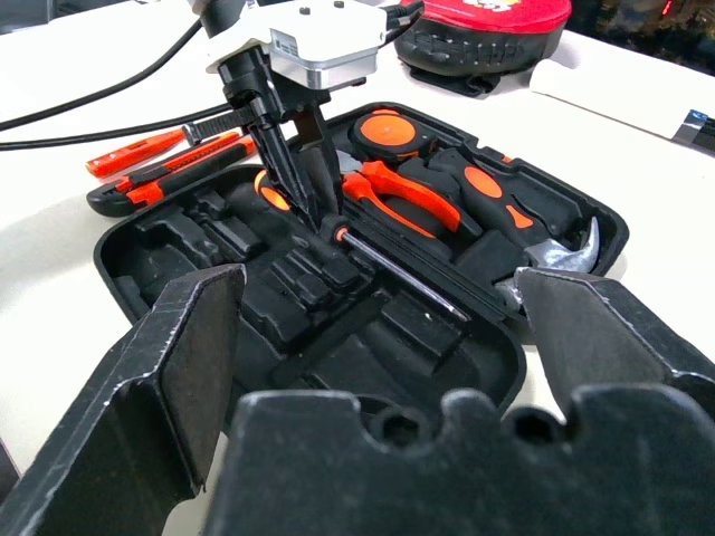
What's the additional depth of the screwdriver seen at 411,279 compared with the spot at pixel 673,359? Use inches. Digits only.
8.0

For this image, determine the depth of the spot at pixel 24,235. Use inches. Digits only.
12.2

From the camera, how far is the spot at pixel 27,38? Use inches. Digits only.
21.3

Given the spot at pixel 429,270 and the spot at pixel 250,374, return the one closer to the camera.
spot at pixel 250,374

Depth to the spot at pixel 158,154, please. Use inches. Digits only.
15.1

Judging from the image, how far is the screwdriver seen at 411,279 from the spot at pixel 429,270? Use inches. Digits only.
0.5

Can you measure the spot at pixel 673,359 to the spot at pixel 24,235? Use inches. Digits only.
14.8

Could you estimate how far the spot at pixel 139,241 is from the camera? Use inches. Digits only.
11.3

